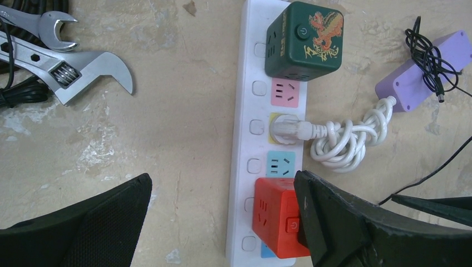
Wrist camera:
Where is the white plug at pixel 286,128 left-right relative to the gripper fingers, and how far? Write "can't see it" for anything that's not in the picture.
56mm right.

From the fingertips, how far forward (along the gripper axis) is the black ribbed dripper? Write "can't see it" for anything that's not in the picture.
can't see it

Give the pixel coordinates of a purple bar. Write "can't see it" for anything that's not in the picture.
414,78

